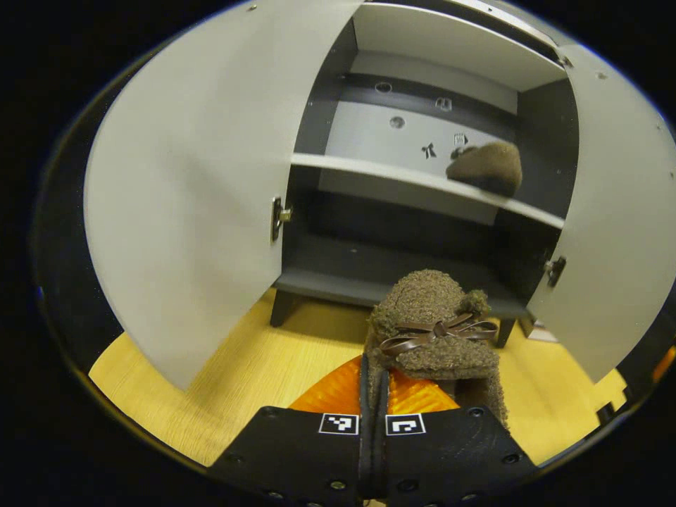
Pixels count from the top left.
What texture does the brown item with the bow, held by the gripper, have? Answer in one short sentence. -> It has a fuzzy, curly texture like fleece.
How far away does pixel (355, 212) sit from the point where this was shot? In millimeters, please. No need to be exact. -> 555
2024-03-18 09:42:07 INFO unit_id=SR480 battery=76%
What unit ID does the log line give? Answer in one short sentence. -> The unit ID is SR480.
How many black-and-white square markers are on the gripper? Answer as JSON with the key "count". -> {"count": 2}
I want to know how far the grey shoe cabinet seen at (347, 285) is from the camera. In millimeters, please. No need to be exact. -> 348
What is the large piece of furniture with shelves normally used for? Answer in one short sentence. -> It is normally used for storing things.
